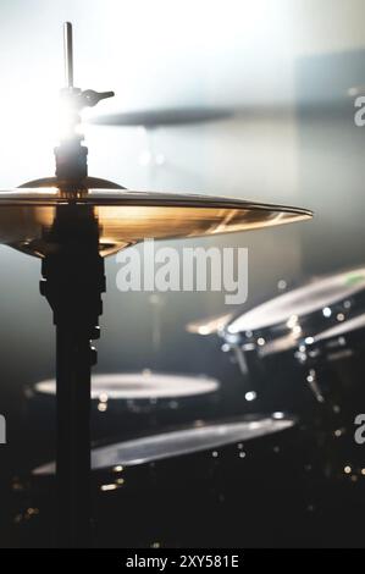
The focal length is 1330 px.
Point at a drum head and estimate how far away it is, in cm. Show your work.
Position in the image: (180, 443)
Edge pixels: (33, 473), (294, 421)
Span in the image = √((294 - 33)² + (473 - 421)²) = 266 px
True span ≈ 40.0 cm
Depth = focal length · true span / span in the image = 1330 · 40.0 / 266 = 200.0 cm
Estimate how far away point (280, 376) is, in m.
2.235
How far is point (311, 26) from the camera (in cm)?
269.9
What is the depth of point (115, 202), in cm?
143.7
